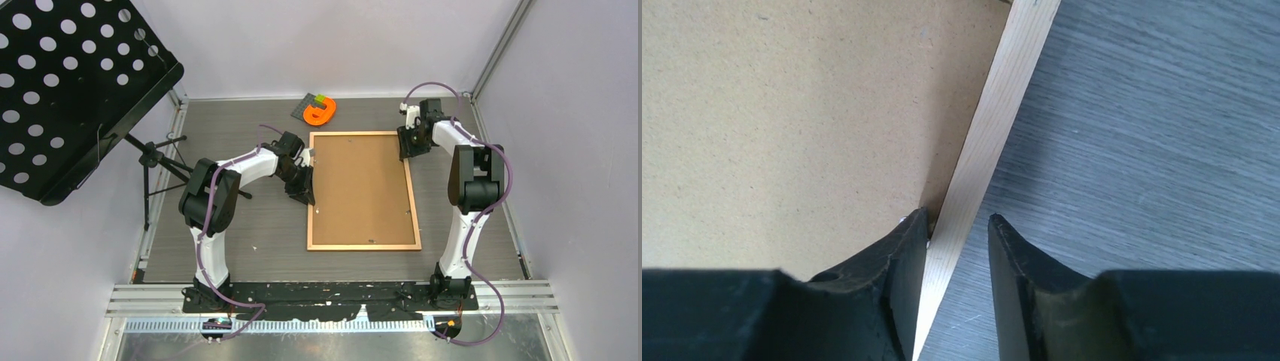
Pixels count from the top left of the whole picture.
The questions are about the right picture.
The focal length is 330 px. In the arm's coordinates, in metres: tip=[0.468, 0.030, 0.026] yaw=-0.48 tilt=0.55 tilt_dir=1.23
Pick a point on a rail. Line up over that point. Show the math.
Rail: at (1009, 82)
Going straight down, the gripper lands at: (956, 218)
Gap right in the picture ≈ 0.021 m
Gap up in the picture ≈ 0.061 m
Picture right, in the arm's axes = (cos(yaw), sin(yaw)) = (cos(-0.48), sin(-0.48)) = (0.887, -0.462)
Picture up, in the arm's axes = (-sin(yaw), cos(yaw)) = (0.462, 0.887)
Move = gap right · picture right + gap up · picture up = 0.021 · (0.887, -0.462) + 0.061 · (0.462, 0.887) = (0.047, 0.044) m
Target = tip + move = (0.468, 0.030) + (0.047, 0.044) = (0.515, 0.074) m
Length of the move = √(0.047² + 0.044²) = 0.064 m
Lined up before the move (within 0.02 m)? 0.064 ≥ 0.02, so no
